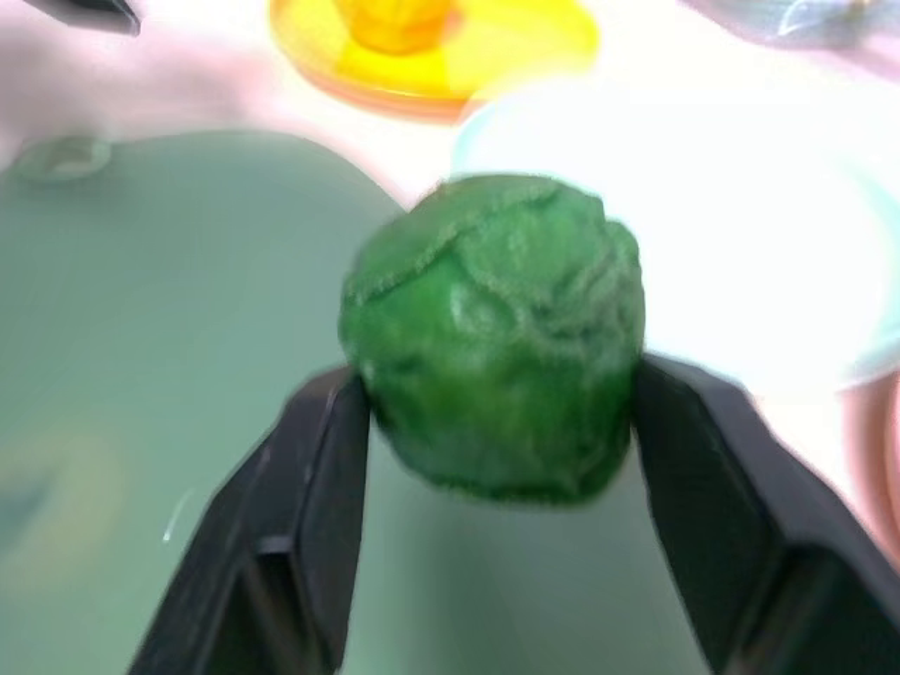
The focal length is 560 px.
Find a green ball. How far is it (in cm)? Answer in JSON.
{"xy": [492, 326], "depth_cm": 7.7}
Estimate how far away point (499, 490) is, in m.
0.087
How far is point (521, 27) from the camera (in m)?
0.357
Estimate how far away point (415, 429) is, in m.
0.086
